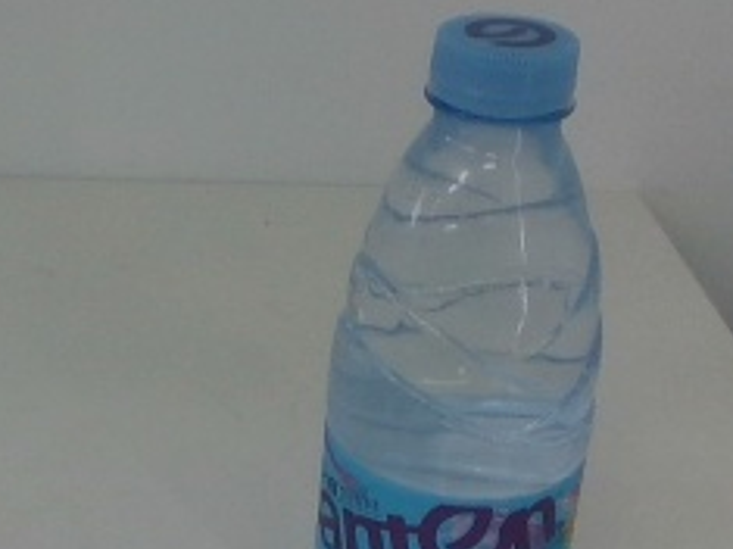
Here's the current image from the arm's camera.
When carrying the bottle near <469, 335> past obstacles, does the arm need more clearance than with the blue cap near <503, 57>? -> yes
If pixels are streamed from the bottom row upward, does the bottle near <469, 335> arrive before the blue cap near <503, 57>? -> yes
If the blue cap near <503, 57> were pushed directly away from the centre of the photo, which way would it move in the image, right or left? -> right
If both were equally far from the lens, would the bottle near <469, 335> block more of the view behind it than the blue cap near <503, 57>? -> yes
